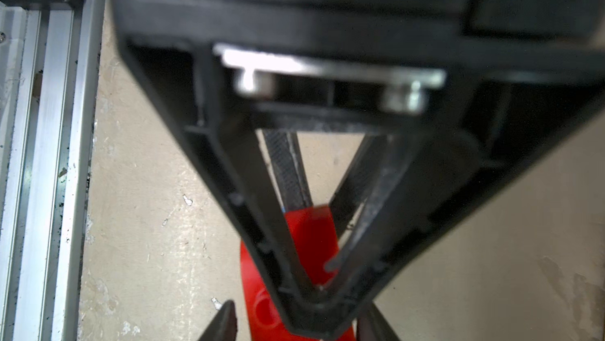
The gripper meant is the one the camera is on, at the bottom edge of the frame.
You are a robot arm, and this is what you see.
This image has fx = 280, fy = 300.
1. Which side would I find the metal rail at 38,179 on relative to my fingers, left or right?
left
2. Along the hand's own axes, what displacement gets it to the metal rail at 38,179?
left 0.219 metres; down 0.023 metres; forward 0.137 metres
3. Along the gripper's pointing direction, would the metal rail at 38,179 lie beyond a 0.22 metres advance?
no
